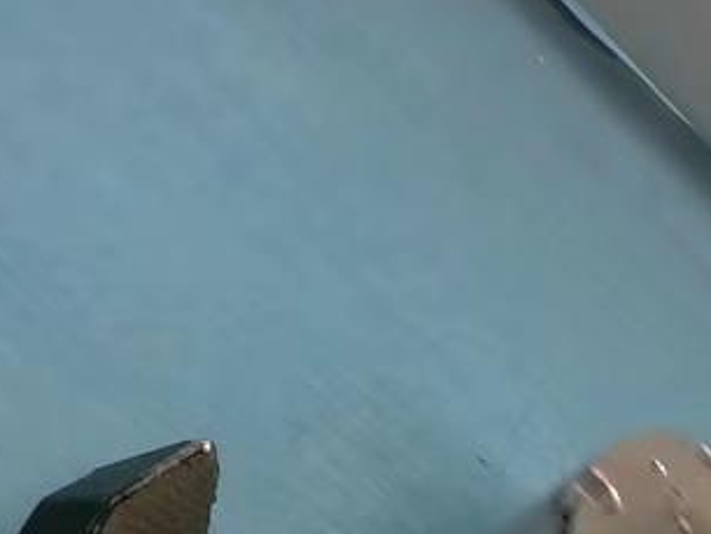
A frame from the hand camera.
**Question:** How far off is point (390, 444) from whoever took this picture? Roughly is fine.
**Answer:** 166 millimeters

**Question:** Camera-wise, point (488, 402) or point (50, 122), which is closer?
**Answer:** point (50, 122)

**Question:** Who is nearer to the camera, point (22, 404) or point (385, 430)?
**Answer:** point (22, 404)

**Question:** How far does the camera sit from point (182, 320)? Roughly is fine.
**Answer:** 152 millimeters

